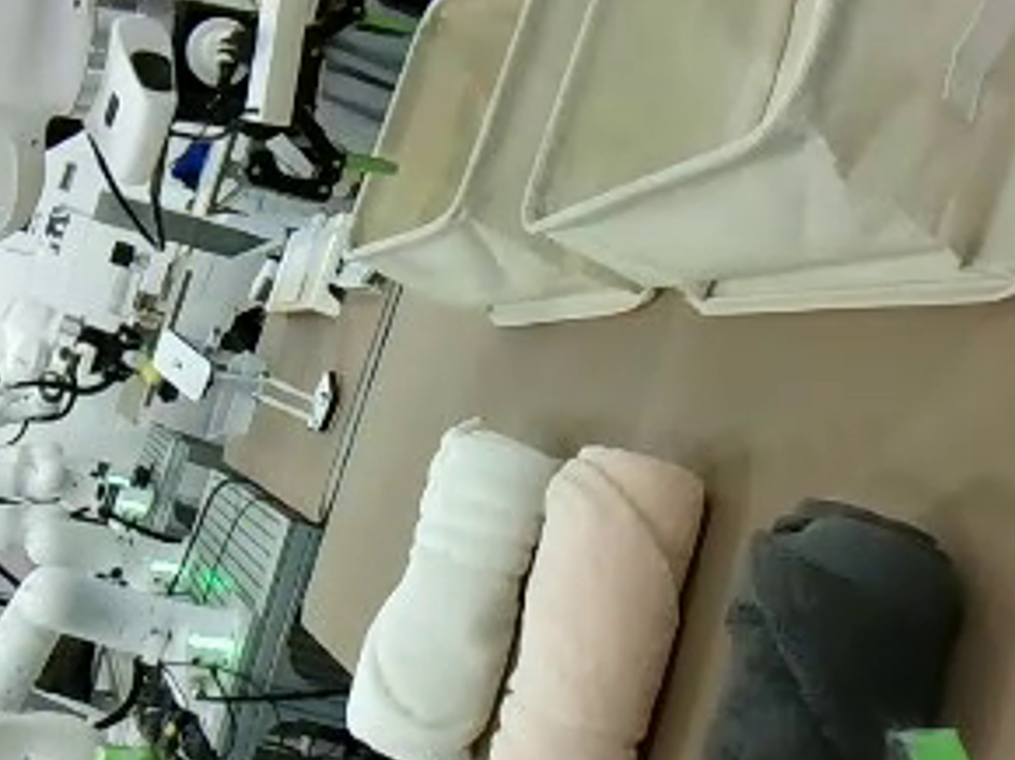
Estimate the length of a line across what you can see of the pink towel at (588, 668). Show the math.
Actual size ≈ 6.9 cm
Endpoints: (521, 652), (660, 687)
Size in pixels = √((660 - 521)² + (687 - 652)²) = 143 px
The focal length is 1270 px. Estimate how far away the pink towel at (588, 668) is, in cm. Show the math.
Depth = focal length · actual size / size in pixels = 1270 · 6.9 / 143 = 61.3 cm
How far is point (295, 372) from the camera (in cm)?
264.2
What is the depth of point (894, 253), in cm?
47.9
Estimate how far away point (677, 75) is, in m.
0.691
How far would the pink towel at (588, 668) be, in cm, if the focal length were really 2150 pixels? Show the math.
Depth = focal length · actual size / size in pixels = 2150 · 6.9 / 143 = 103.7 cm
